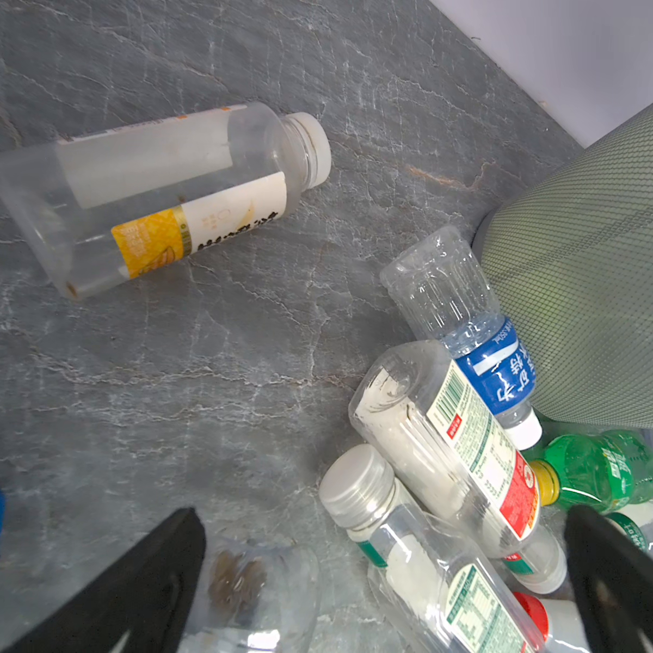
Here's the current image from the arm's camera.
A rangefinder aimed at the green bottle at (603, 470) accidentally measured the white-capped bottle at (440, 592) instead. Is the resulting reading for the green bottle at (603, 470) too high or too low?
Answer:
too low
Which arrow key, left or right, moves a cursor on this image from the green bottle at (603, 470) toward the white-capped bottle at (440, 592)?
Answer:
left
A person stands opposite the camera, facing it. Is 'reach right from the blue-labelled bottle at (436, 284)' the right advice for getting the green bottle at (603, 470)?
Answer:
no
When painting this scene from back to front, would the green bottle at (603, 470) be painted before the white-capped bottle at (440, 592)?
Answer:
yes
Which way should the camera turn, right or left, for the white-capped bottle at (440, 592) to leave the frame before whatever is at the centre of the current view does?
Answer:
left
